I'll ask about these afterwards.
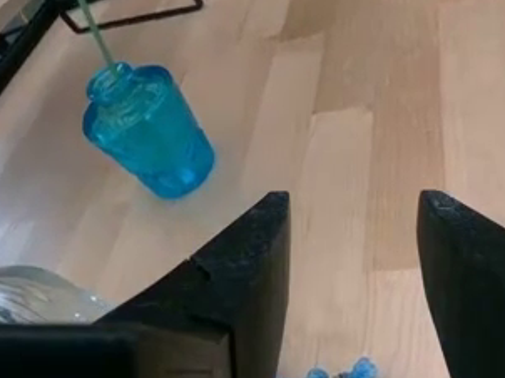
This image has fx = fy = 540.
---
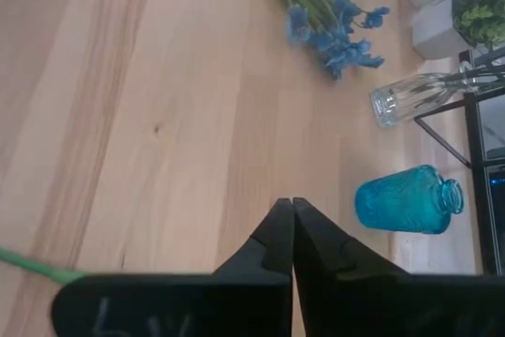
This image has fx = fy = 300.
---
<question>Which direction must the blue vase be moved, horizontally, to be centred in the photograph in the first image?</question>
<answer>right</answer>
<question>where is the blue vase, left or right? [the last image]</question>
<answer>right</answer>
